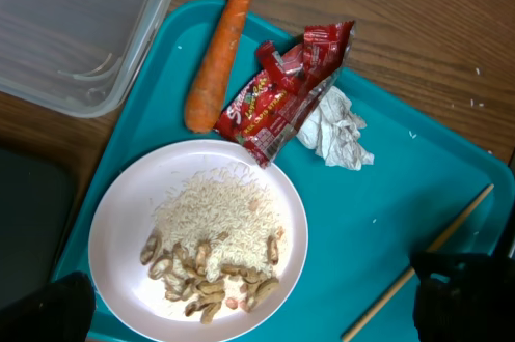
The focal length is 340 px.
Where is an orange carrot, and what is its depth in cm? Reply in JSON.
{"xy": [216, 61], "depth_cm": 25.7}
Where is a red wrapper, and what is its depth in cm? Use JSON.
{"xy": [279, 83], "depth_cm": 28.0}
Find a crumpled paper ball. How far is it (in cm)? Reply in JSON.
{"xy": [339, 135], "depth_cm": 28.2}
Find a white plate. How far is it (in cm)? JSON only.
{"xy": [119, 233], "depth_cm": 28.0}
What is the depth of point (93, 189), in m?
0.27
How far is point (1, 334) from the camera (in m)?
0.06
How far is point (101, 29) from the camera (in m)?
0.26
